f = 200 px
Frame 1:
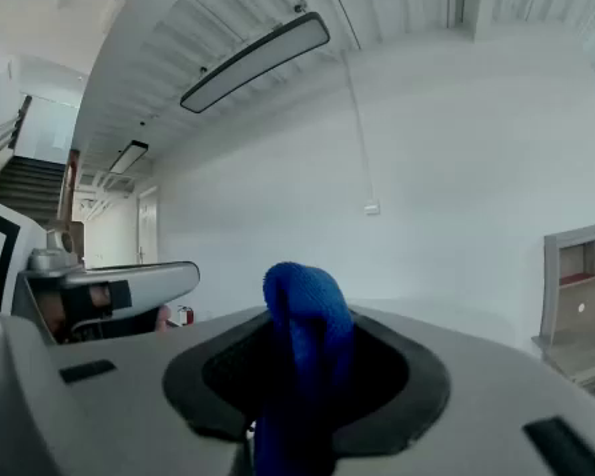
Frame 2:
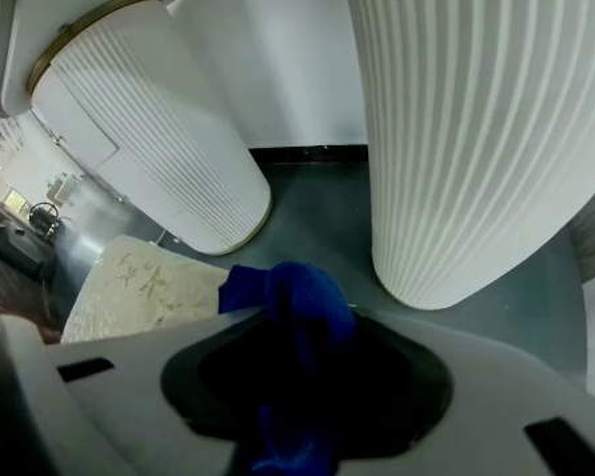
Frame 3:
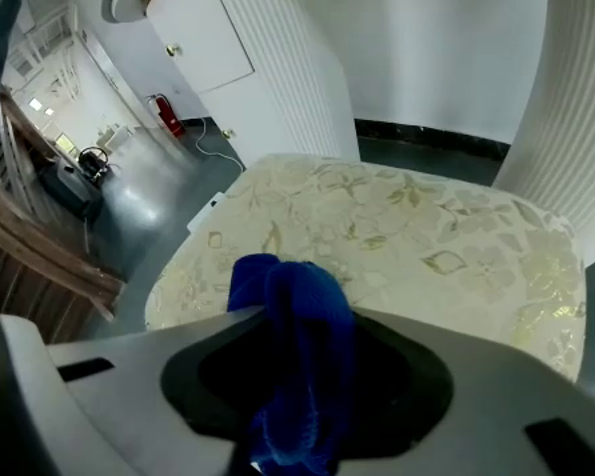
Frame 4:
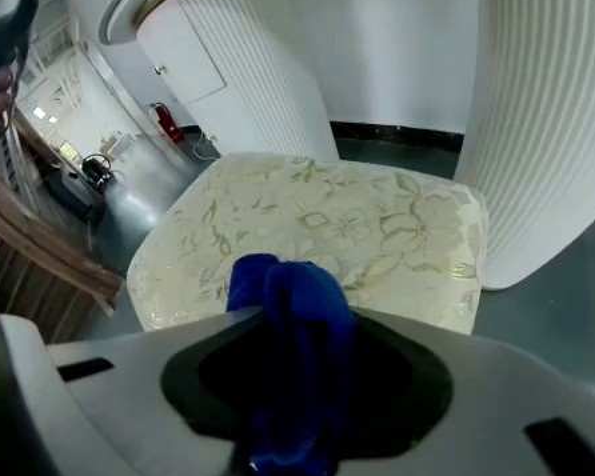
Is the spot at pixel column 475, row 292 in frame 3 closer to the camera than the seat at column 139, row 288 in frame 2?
Yep
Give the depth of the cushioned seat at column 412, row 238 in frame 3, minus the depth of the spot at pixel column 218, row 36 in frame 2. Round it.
-31 centimeters
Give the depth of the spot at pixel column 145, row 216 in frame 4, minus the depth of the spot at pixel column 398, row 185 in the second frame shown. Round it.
104 centimeters
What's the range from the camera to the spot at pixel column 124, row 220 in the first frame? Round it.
385 centimeters
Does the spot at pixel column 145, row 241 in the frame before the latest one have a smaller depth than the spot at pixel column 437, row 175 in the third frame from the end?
Nope
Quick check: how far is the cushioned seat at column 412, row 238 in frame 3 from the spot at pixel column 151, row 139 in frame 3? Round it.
310 centimeters
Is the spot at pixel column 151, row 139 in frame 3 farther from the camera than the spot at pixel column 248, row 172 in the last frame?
Yep
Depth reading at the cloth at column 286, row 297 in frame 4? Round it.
10 centimeters
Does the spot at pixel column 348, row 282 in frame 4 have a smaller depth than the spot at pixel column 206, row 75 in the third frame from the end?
Yep
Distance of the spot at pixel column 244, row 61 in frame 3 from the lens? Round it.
28 centimeters
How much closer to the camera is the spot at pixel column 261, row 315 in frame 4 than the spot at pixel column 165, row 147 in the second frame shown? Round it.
28 centimeters
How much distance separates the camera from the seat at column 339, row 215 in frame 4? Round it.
15 centimeters
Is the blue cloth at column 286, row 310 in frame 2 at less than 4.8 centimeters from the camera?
Nope
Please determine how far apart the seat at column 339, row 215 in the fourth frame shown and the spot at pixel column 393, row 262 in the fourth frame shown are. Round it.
5 centimeters
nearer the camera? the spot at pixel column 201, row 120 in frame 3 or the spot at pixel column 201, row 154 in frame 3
The spot at pixel column 201, row 154 in frame 3
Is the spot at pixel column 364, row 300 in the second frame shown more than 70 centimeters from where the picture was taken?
Nope
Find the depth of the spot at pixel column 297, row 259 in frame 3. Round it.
14 centimeters
